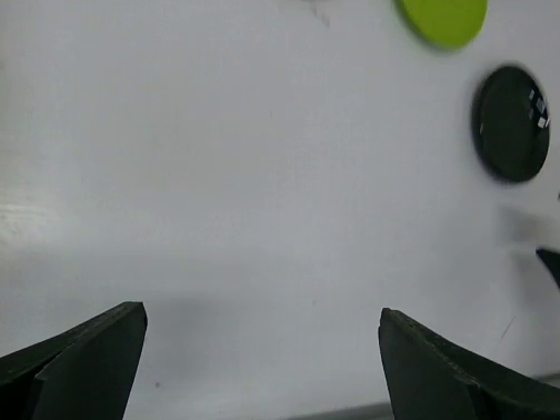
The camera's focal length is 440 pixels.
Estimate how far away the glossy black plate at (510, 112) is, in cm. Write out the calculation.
Real size ≈ 14.5 cm
Edge pixels: (511, 66), (511, 181)
Size in pixels = 181 - 66 = 115 px
Distance = focal length × real size / size in pixels = 440 × 14.5 / 115 = 55.5 cm
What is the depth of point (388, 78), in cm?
46.1
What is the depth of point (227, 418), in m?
0.379
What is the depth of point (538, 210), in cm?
60.9
